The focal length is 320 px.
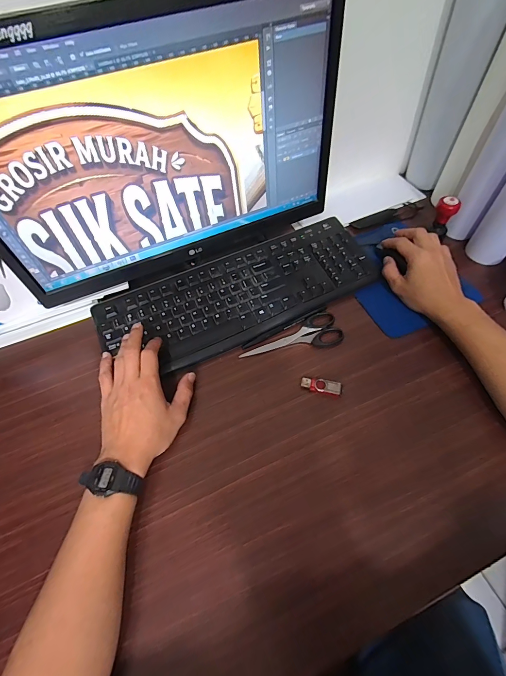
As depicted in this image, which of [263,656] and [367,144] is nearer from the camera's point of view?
[263,656]

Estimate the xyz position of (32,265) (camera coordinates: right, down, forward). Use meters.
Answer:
(-0.270, -0.089, 0.398)

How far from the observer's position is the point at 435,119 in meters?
0.578

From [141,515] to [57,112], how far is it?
415 millimetres

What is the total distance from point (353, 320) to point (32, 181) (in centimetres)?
43.6

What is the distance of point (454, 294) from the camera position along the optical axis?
462 millimetres

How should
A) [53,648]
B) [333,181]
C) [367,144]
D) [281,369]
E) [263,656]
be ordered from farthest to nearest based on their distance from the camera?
[333,181] > [367,144] > [281,369] > [263,656] > [53,648]

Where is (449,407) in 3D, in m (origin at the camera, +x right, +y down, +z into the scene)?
(0.250, 0.088, 0.413)

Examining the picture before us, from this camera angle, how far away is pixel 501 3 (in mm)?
435

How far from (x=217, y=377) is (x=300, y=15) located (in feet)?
1.362

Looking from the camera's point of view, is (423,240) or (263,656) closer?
(263,656)

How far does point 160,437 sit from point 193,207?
0.972 ft

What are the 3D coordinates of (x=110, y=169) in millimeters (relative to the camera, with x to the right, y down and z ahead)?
(-156, -184, 356)

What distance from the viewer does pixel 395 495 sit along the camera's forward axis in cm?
36.5

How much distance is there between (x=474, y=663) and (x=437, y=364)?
0.360 meters

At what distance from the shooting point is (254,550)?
1.151ft

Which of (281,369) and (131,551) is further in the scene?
(281,369)

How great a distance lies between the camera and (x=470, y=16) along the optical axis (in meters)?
0.458

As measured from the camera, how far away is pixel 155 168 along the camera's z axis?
37.4 cm

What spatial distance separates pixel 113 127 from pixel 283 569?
491 millimetres

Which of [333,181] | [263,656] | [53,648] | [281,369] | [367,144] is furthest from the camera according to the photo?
[333,181]

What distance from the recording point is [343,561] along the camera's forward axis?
0.341m

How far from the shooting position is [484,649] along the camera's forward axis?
1.345 feet
